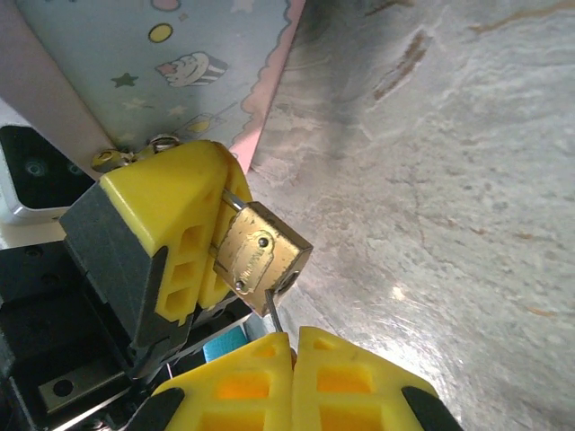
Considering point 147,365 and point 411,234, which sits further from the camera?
point 147,365

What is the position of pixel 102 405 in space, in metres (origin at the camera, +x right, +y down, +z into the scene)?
(-0.069, 0.071, 0.129)

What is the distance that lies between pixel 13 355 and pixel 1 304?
0.060 feet

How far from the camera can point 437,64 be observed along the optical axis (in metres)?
0.08

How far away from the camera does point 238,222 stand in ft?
0.38

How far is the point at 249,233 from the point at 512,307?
7.4 centimetres

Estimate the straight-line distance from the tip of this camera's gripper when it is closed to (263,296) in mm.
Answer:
24

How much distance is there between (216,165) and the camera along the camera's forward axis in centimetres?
11.7

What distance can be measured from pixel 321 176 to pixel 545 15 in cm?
9.1

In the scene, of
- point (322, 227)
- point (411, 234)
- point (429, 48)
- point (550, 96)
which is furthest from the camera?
point (322, 227)

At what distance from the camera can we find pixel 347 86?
0.374ft

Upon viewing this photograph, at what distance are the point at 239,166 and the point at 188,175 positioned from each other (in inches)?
0.75

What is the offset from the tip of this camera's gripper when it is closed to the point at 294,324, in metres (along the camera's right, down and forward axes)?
(0.002, 0.032, 0.125)

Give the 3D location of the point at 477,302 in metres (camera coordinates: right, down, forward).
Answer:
(0.048, 0.022, 0.089)

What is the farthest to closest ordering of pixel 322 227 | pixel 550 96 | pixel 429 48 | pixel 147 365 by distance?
pixel 322 227 → pixel 147 365 → pixel 429 48 → pixel 550 96

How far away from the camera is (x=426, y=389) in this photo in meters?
0.06

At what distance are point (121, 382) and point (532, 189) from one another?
0.15 m

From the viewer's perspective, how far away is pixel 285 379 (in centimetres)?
6.6

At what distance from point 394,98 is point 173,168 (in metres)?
0.07

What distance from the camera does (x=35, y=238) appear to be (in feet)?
0.54

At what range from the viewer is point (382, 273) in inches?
4.83

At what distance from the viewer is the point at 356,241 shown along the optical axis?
13.3cm

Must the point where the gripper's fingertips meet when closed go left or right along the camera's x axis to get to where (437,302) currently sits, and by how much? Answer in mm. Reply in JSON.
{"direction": "right", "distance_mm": 42}

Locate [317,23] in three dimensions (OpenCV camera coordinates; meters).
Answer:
(0.010, -0.066, 0.120)

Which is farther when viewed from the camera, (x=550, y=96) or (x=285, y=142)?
(x=285, y=142)

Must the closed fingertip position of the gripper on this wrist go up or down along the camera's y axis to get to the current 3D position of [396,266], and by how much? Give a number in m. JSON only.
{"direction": "up", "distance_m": 0.019}

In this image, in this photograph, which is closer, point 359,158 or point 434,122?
point 434,122
